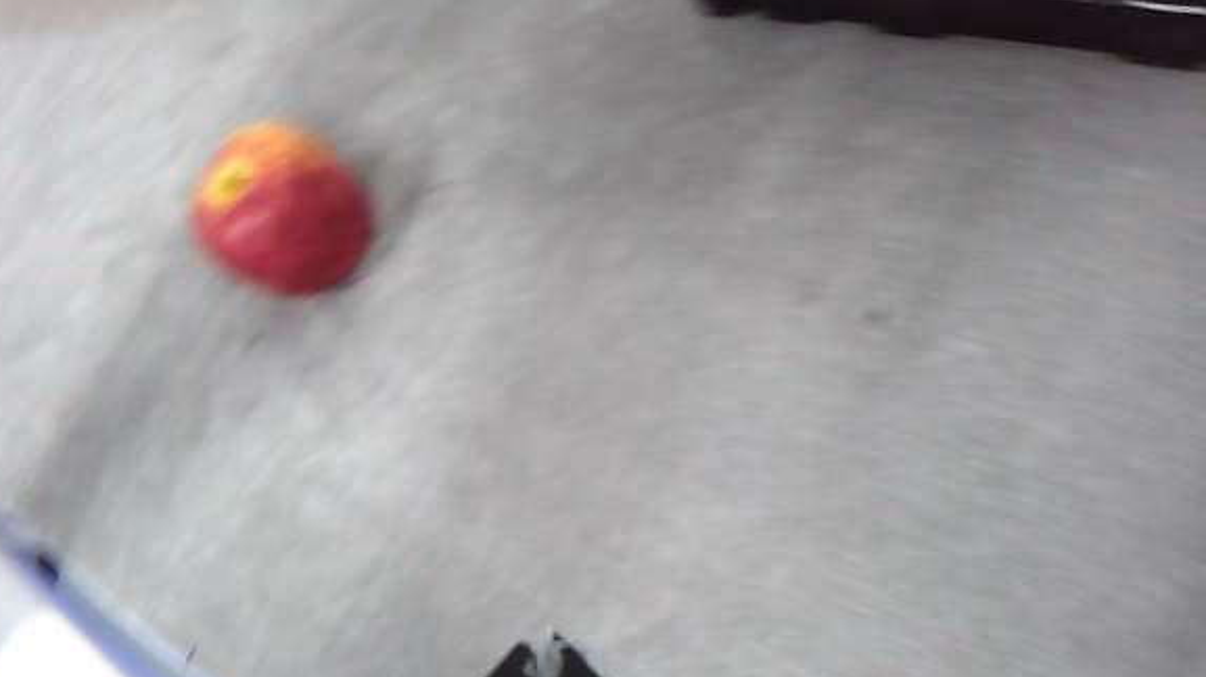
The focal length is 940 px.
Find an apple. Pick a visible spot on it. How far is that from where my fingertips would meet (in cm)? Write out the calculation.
Where the fingertips would meet: at (552, 663), depth ≈ 13.4 cm
Apple: at (281, 205), depth ≈ 40.2 cm
Forward = object depth - fingertip depth = 40.2 - 13.4 = 26.8 cm
Right of the fingertips ≈ -11.6 cm
Down from the fingertips ≈ -14.4 cm
Total distance = sqrt(forward^2 + right^2 + down^2) = sqrt(26.8^2 + (-11.6)^2 + (-14.4)^2) = 32.6 cm
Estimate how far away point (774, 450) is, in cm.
33.1
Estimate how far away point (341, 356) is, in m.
0.442
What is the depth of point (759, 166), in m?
0.364
